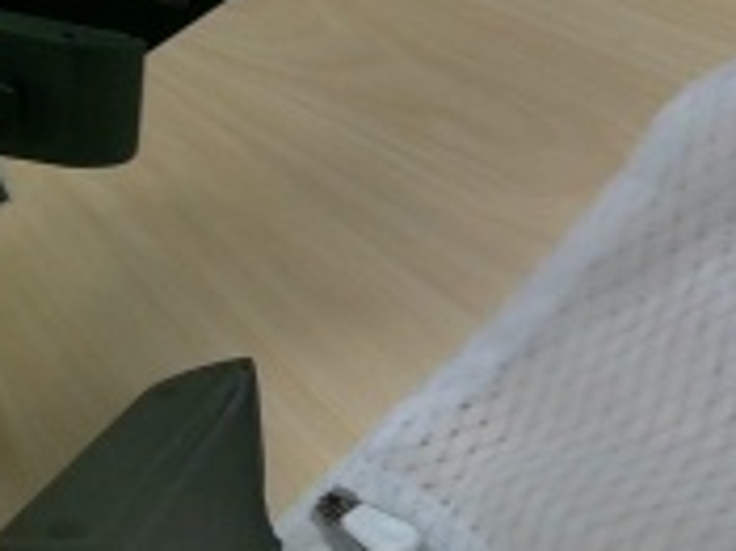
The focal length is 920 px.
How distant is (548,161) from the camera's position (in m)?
0.27

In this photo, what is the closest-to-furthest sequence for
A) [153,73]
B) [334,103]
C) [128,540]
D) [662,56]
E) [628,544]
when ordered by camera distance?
[128,540]
[628,544]
[662,56]
[334,103]
[153,73]

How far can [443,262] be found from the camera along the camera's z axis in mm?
259

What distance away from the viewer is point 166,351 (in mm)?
281

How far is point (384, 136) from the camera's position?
0.31 metres

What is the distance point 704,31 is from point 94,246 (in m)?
0.22

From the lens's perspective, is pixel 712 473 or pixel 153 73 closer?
pixel 712 473

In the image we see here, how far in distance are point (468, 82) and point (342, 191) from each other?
5.9 cm

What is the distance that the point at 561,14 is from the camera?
0.32 m

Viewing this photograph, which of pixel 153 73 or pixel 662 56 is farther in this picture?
pixel 153 73

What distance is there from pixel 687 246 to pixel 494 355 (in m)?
0.05

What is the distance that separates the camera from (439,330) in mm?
242

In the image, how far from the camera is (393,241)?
274 millimetres

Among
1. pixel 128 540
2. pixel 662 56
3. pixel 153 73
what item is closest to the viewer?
pixel 128 540

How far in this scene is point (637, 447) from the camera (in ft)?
0.62

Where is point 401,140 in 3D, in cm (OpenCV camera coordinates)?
(1.2, -4.4, 30.8)

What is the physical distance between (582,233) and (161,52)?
266 mm

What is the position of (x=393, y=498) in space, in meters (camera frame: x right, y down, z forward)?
(0.006, 0.051, 0.208)

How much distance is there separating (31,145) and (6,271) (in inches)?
6.63

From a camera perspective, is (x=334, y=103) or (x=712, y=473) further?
(x=334, y=103)

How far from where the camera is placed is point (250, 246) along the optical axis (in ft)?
0.99

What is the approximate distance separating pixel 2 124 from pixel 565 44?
18.8cm

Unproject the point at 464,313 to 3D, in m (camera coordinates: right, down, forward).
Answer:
(0.026, 0.010, 0.243)
